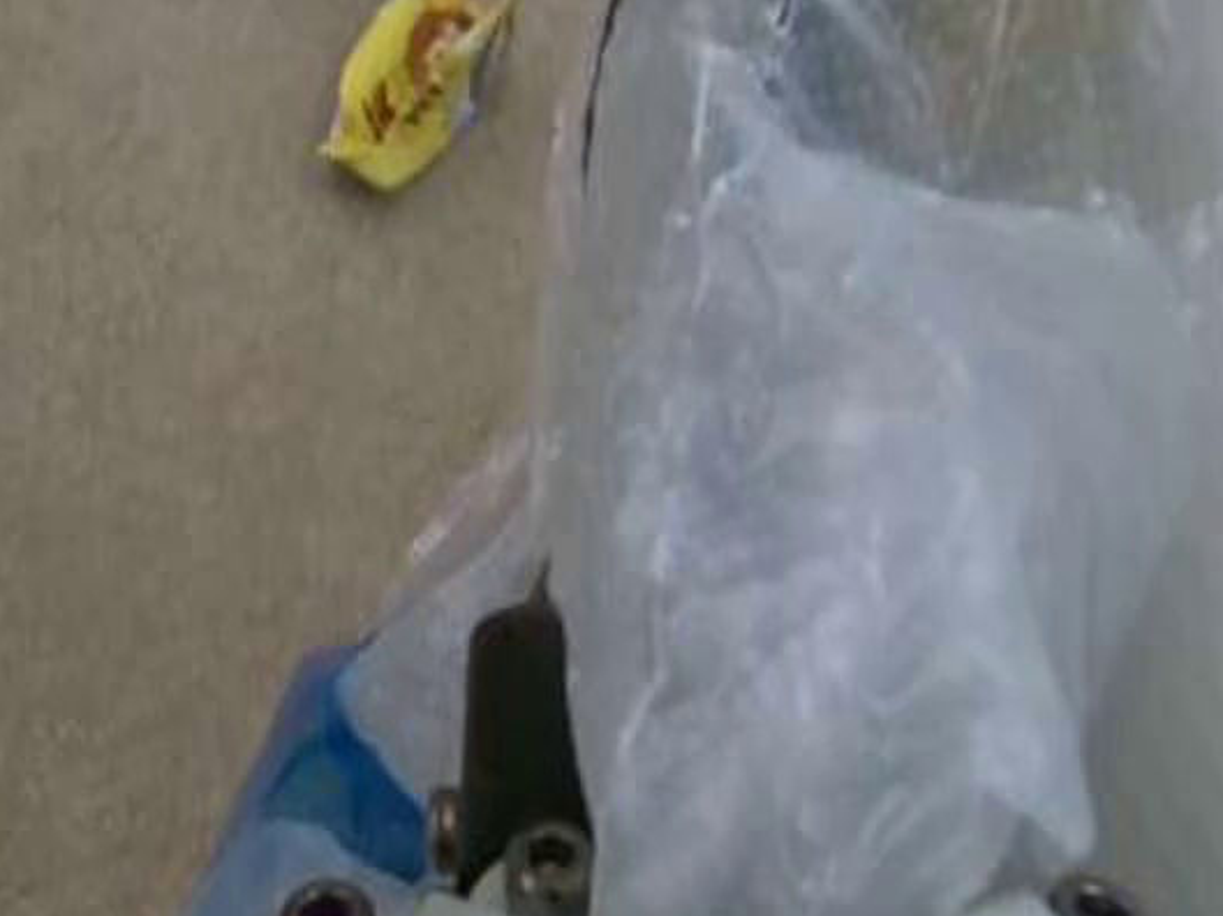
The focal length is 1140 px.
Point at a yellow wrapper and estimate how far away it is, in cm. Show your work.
Pixel: (410, 79)
Endpoints: (345, 55), (473, 108)
Apparent size = √((473 - 345)² + (108 - 55)²) = 139 px
True size ≈ 5.7 cm
Distance = focal length · true size / apparent size = 1140 · 5.7 / 139 = 46.7 cm
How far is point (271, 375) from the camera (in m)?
0.434
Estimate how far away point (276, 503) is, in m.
0.418
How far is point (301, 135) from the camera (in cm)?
47.2
